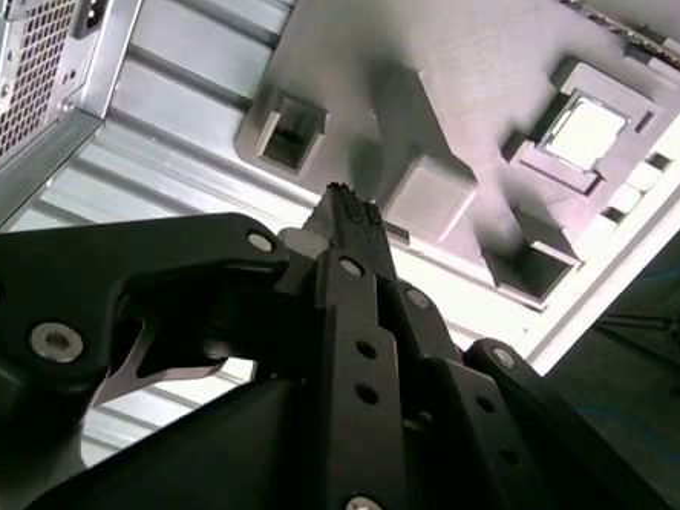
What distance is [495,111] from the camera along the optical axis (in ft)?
1.142

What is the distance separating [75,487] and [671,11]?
0.362 meters

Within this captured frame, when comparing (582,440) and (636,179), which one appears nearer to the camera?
(582,440)

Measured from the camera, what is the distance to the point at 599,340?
4.952 ft

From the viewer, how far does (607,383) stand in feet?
5.202

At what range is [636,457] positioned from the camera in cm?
173.6

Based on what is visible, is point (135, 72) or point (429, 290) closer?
point (135, 72)

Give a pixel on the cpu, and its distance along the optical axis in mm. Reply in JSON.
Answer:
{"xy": [585, 130], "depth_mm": 342}

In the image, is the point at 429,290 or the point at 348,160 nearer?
the point at 348,160

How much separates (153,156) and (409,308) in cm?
28.2

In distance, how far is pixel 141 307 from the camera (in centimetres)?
9.5

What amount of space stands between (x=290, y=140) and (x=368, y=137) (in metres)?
0.047

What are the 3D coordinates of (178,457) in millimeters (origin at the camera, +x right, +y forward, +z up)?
(-19, 68, -23)

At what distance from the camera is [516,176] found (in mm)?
369

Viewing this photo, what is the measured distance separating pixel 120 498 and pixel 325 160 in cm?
31.3

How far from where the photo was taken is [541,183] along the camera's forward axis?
14.60 inches

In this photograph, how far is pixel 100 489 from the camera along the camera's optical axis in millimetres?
60

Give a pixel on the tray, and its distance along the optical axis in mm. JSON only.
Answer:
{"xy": [379, 25], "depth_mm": 323}

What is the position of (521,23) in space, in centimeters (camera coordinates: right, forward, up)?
(9.5, 32.4, 12.1)
